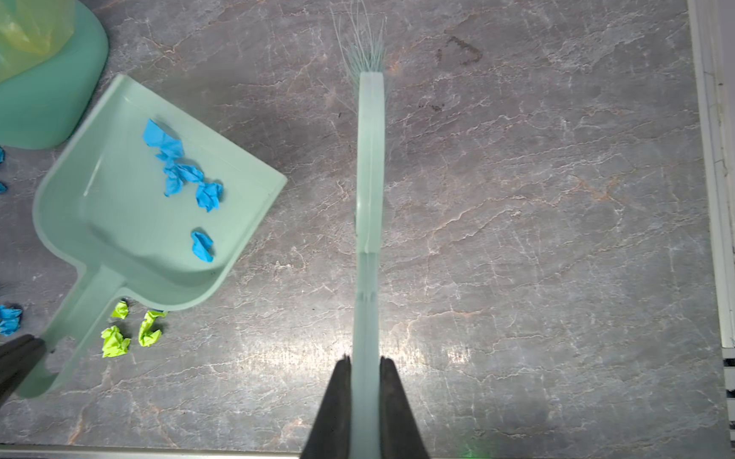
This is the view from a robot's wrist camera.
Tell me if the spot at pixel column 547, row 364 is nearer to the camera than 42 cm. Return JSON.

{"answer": true}

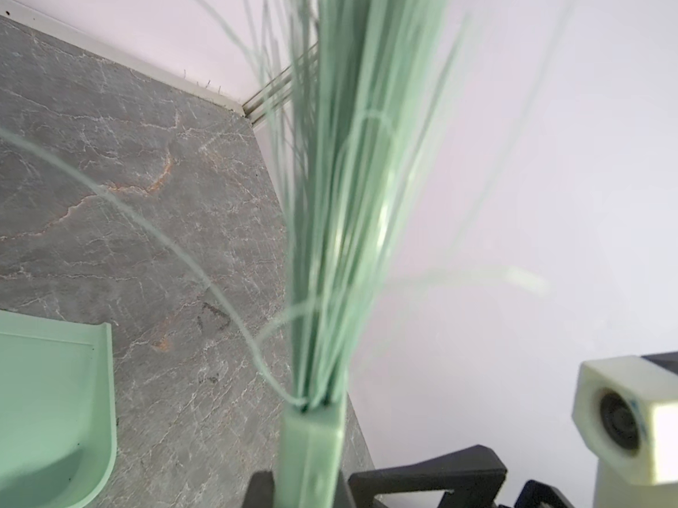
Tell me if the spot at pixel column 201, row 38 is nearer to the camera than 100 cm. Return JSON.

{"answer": true}

